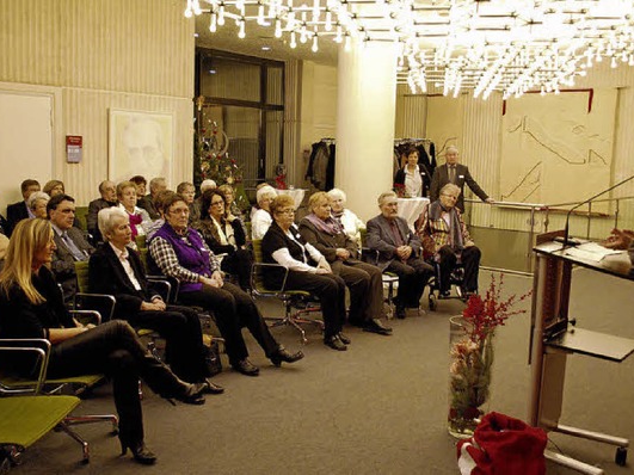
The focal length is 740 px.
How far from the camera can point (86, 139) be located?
9.32 m

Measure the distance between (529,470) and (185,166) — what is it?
26.7 ft

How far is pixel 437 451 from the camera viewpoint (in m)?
4.13

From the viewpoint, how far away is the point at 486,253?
1094cm

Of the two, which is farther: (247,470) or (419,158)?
(419,158)

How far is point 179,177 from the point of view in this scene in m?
10.5

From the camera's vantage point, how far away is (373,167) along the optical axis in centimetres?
922

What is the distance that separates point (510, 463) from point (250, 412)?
191 centimetres

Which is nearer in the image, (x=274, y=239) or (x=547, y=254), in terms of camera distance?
(x=547, y=254)

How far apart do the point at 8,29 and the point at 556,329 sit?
7135 millimetres

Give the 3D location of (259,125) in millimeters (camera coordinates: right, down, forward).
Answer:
(-1169, -2279, 15045)

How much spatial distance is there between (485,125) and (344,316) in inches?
365

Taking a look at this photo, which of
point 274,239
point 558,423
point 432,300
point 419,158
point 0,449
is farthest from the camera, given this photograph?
point 419,158

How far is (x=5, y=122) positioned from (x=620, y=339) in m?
7.24

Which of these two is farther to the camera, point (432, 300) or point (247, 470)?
point (432, 300)

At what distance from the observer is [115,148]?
961 centimetres

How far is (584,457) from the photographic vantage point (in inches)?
161

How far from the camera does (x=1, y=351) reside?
3794 mm

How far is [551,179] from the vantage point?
1419 centimetres

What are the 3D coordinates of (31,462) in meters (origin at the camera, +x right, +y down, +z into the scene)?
(-1.47, 1.16, 3.84)

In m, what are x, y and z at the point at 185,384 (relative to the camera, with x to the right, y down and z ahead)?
(-0.80, 0.90, 4.50)

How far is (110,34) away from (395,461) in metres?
7.30

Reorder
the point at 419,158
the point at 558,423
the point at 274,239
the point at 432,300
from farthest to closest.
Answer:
the point at 419,158 > the point at 432,300 > the point at 274,239 > the point at 558,423
